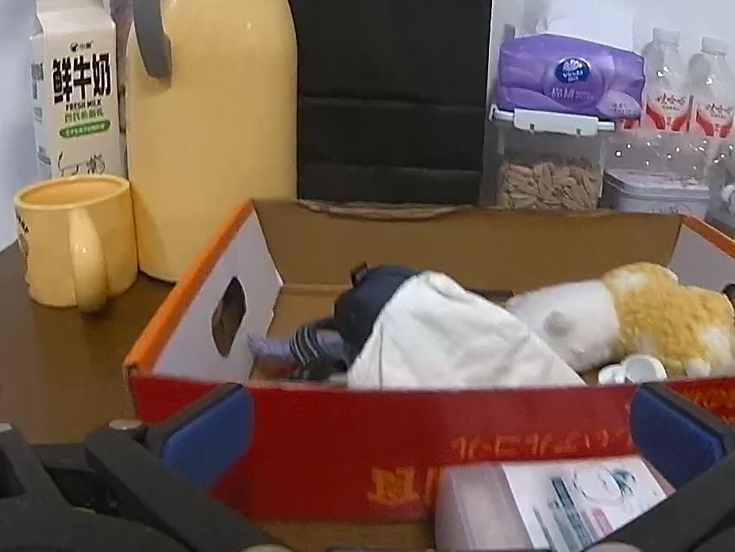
Prompt: Moving the purple tissue pack horizontally to reach the red carton @ (348, 454): right or left?
Response: left

Prompt: In the wrist camera's frame, what's the left/right, up/down and forward/back translation from the red carton @ (348, 454) to the white cloth @ (436, 336)?
Response: right: 31 mm, up: 41 mm and forward: 18 mm

Prompt: Quick one: in the image, is the purple tissue pack down or up from the white cloth @ (436, 336)?
Response: up

Prompt: The white cloth @ (436, 336) is fixed in place; which horizontal direction should the milk carton @ (74, 42) be shifted to reach it?
Response: right

